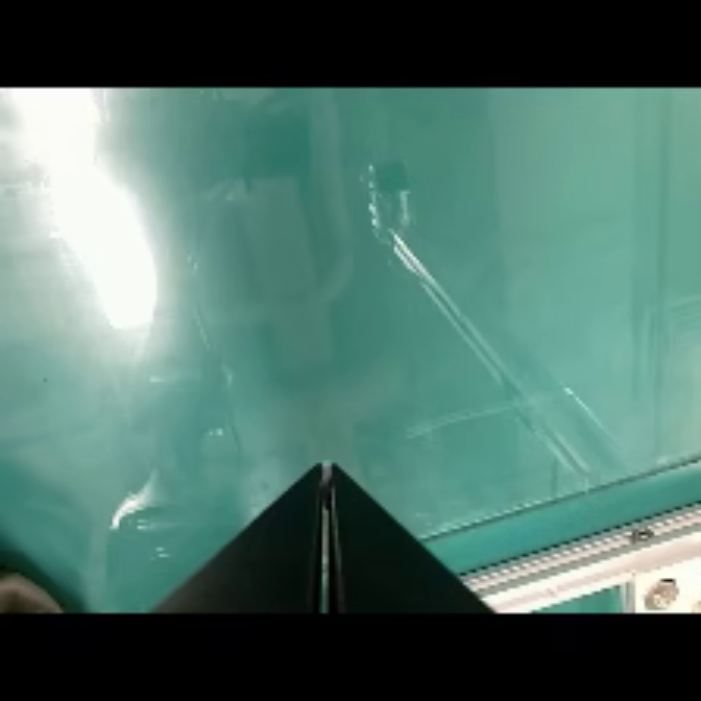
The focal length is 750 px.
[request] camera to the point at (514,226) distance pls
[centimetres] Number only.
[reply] 30.0
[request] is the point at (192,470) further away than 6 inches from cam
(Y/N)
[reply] Y
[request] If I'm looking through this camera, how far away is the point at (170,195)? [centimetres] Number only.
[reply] 27.1
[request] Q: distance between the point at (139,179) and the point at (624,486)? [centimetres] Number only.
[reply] 27.5
